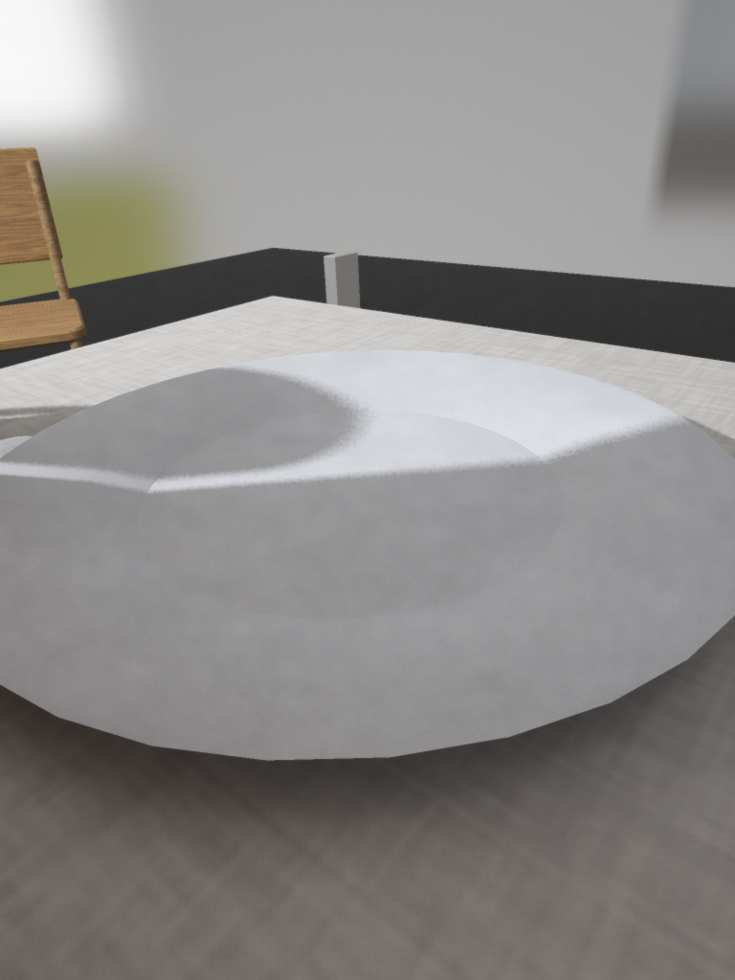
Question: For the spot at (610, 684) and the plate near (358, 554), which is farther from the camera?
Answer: the plate near (358, 554)

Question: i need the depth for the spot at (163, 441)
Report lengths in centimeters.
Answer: 26.5 cm

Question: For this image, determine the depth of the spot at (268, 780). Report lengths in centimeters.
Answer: 13.2 cm

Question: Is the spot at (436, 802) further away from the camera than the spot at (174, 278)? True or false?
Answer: false

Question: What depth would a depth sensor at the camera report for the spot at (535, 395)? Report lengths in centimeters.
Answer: 28.3 cm

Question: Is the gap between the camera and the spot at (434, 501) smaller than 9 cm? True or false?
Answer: false

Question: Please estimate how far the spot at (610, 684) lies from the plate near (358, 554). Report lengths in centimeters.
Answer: 8.4 cm

